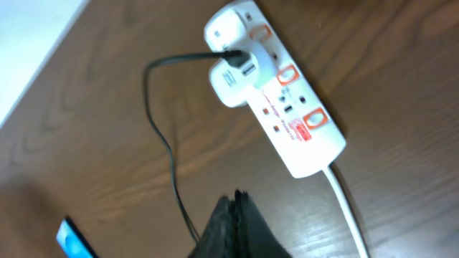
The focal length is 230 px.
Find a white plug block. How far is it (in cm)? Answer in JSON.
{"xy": [303, 132], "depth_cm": 23.8}
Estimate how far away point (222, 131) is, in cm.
31.0
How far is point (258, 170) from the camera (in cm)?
29.4
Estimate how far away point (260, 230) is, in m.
0.066
